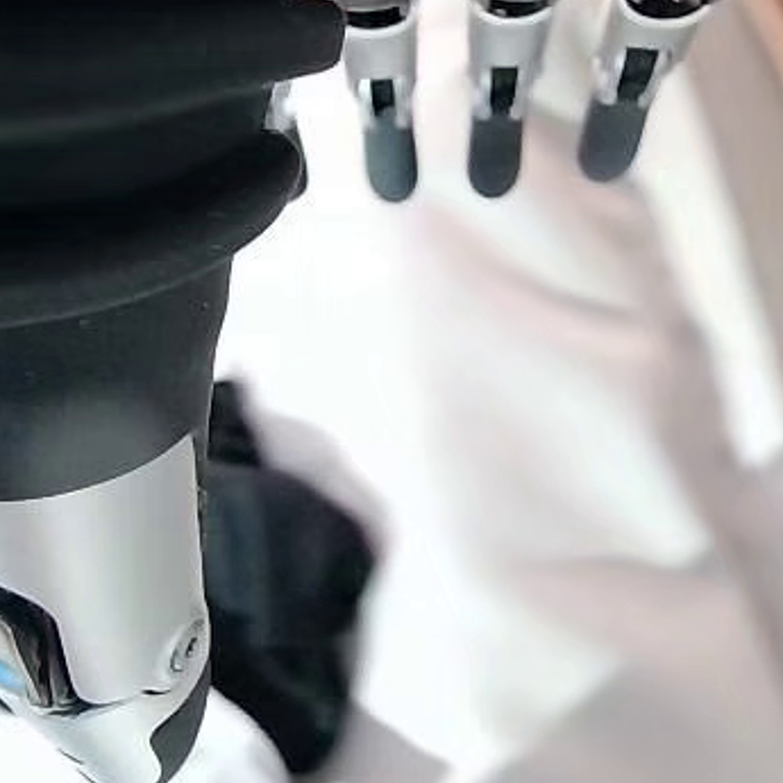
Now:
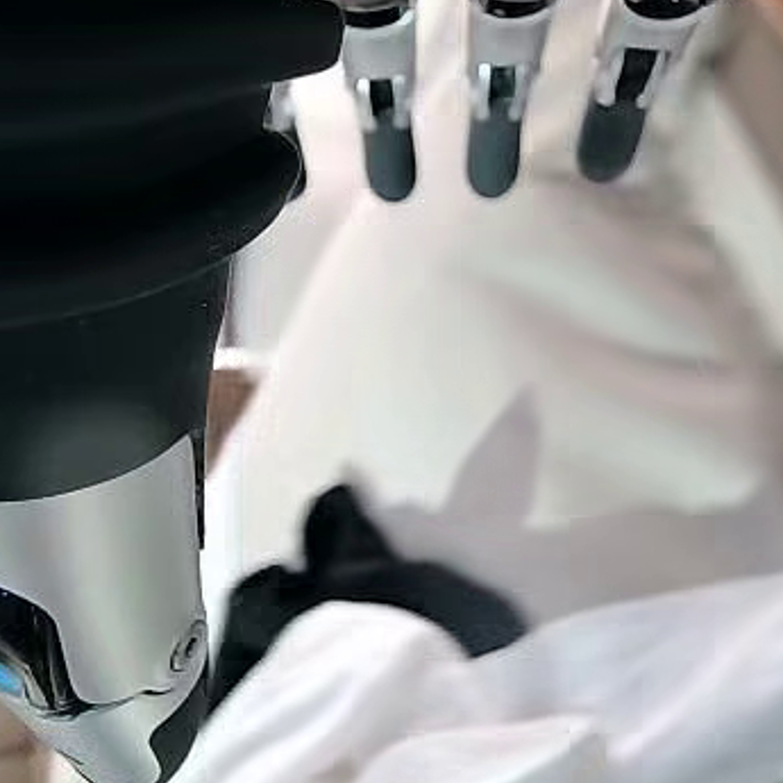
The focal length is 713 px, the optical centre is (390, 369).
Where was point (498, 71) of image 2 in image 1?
on the gripper
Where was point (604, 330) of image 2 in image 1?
[518, 269]
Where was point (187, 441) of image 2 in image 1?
on the gripper
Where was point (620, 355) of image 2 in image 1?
[530, 296]
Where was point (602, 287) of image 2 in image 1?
[523, 225]
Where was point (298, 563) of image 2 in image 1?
hidden
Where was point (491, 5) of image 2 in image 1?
on the gripper
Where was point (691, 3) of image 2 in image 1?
on the gripper
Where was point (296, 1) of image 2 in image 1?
on the gripper
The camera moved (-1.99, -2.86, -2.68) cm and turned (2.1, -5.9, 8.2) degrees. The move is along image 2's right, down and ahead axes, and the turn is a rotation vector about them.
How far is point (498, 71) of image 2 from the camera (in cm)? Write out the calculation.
Same point in image 1: it moves with the camera, so can't triangulate
Estimated depth: about 14.3 cm
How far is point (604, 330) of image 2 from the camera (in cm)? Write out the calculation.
Same point in image 1: (518, 269)
Lens distortion: small
Corrected for the turn = (518, 269) rotated by (-2.1, 5.9, -8.2) degrees = (580, 271)
Parallax in y = 271 - 330 = -59 px
Pixels from centre = 271 - 369 = -98 px
Depth = (focal length * move down - pixels from centre * move ahead) / parallax = (713 * (-2.86) - (-98) * (-2.68)) / (-59) = (-2039.18 - 262.64) / (-59) = -2301.82 / (-59) = 39.0 cm
